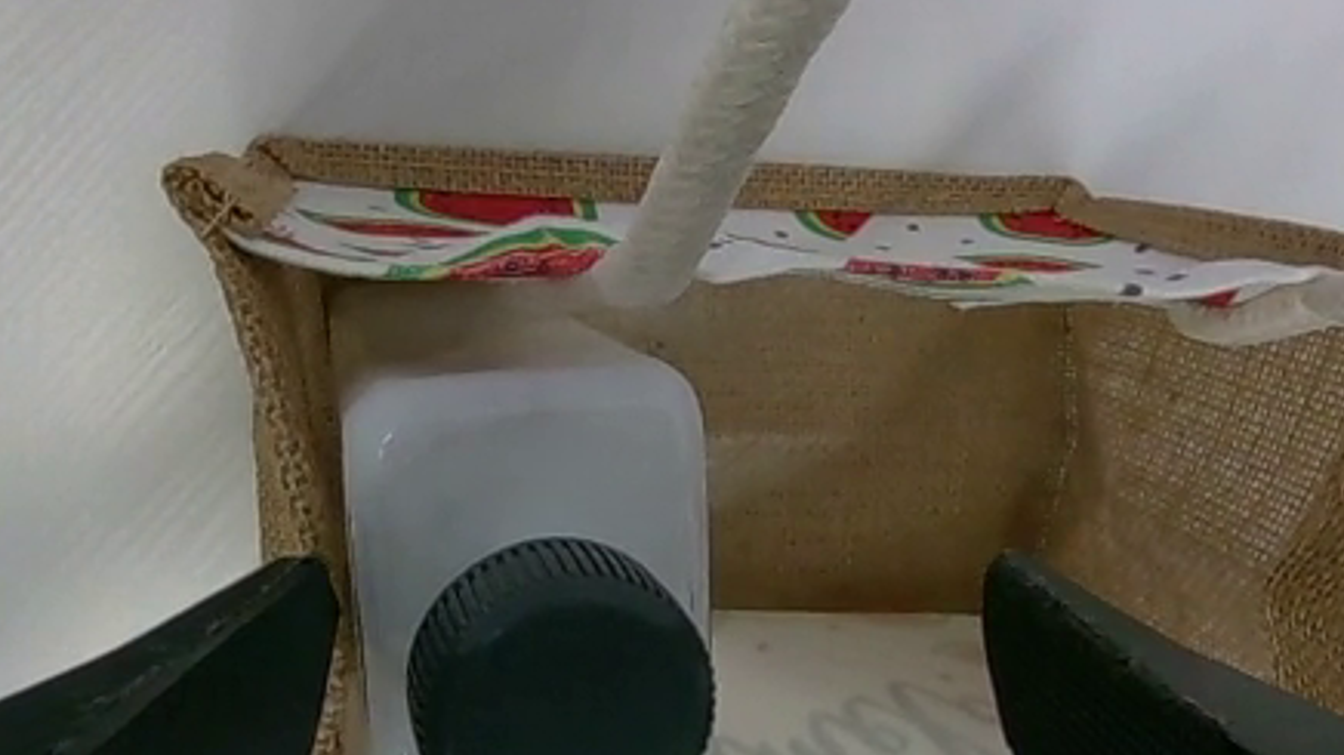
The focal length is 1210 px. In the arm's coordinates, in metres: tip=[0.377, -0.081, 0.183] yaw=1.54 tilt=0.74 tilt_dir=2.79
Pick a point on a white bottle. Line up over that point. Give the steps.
White bottle: at (525, 460)
Where the gripper would land: (646, 585)
Error right in the image ≈ -0.015 m
Error up in the image ≈ 0.017 m
Image right, in the arm's axes = (cos(yaw), sin(yaw)) = (cos(1.54), sin(1.54)) = (0.031, 1.000)
Image up, in the arm's axes = (-sin(yaw), cos(yaw)) = (-1.000, 0.031)
Move = error right · image right + error up · image up = -0.015 · (0.031, 1.000) + 0.017 · (-1.000, 0.031) = (-0.017, -0.014) m
Goal = tip + move = (0.377, -0.081) + (-0.017, -0.014) = (0.360, -0.095) m
Length of the move = √((-0.017)² + (-0.014)²) = 0.022 m
Lined up already (within 0.02 m)? 0.022 ≥ 0.02, so no
